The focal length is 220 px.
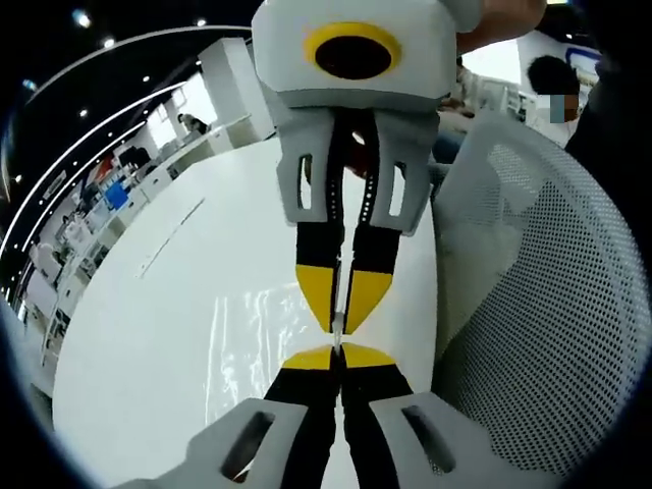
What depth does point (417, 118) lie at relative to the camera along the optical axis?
7.7cm

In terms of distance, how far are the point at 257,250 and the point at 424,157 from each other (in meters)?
0.245

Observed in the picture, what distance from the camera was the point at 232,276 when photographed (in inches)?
10.19

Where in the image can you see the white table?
[153, 336]

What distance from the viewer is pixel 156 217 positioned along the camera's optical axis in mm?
482

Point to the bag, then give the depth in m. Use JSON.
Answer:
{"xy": [336, 328], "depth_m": 0.120}

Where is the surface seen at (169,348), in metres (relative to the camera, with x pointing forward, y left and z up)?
(0.204, 0.219, -0.139)

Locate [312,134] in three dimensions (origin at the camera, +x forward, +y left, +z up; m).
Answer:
(0.086, 0.009, 0.049)

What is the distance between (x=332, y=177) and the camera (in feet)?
0.319

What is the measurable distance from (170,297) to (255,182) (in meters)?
0.274

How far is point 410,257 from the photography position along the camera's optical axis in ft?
0.719

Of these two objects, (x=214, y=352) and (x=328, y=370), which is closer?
(x=328, y=370)

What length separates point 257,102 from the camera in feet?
12.476

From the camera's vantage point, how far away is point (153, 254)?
35.8 cm

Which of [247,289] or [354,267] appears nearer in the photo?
[354,267]

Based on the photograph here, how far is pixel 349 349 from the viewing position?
0.323 ft

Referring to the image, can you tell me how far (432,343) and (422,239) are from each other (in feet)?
0.381

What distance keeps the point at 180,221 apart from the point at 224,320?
321mm

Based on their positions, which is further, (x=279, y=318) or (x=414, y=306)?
(x=279, y=318)
